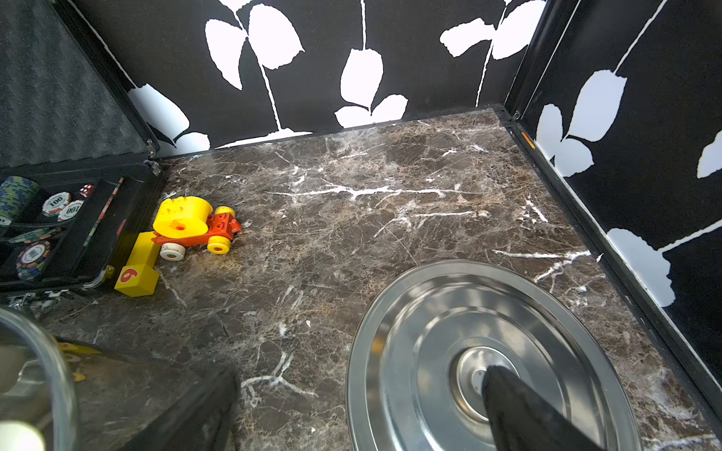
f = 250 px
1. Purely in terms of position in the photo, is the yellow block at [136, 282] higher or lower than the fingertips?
higher
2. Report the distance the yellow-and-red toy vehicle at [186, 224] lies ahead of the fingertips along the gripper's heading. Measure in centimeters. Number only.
22.4
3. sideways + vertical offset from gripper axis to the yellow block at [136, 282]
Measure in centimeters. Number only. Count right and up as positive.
-27.3, -10.2
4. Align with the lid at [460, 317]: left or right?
right
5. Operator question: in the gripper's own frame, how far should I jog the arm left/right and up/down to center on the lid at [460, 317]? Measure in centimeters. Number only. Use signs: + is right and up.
10.9, -11.1
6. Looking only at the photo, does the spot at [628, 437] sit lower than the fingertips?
yes
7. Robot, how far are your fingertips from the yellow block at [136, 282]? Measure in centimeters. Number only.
34.6
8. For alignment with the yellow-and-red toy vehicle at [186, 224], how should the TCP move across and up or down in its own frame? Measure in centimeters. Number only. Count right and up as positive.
-21.8, -4.7
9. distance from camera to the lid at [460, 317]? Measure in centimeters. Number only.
27.3
